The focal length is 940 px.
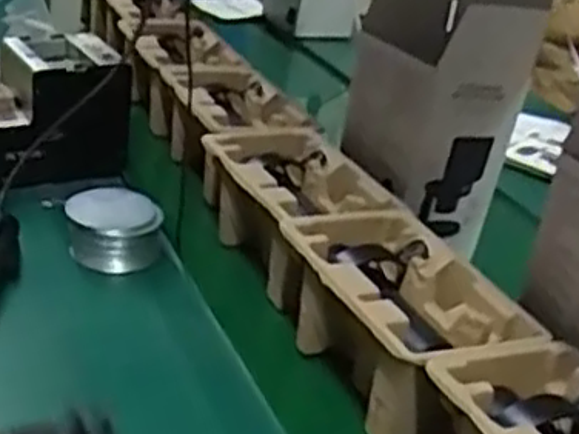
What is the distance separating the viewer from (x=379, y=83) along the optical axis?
103.0 centimetres

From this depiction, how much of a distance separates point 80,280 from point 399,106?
1.270 feet

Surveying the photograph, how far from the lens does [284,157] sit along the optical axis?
3.462 feet

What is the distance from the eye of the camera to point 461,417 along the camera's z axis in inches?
28.21

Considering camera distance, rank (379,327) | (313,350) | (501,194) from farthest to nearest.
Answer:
1. (501,194)
2. (313,350)
3. (379,327)

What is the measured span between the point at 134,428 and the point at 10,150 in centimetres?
45.0

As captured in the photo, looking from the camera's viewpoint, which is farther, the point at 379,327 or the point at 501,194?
the point at 501,194

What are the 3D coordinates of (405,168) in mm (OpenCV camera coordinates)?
(126, -53, 1069)

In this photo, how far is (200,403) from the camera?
30.16 inches

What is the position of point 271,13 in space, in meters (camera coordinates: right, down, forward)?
(-0.038, -0.410, 1.918)

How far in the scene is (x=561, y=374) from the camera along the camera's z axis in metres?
0.76

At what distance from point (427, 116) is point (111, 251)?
1.187 feet

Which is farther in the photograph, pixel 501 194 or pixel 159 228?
pixel 501 194

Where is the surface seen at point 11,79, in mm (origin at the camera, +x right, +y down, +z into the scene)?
(-335, -167, 1115)

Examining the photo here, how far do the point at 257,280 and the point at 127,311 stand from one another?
0.19m

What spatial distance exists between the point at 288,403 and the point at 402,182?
0.973 feet

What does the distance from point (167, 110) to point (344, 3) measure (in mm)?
609

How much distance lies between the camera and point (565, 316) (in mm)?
829

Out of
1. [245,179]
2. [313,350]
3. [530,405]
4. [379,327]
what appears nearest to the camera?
[530,405]

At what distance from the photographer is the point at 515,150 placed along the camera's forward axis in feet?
4.62

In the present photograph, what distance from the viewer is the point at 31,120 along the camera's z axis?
1057 millimetres

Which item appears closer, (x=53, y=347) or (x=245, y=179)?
(x=53, y=347)

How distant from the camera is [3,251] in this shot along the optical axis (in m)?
0.90
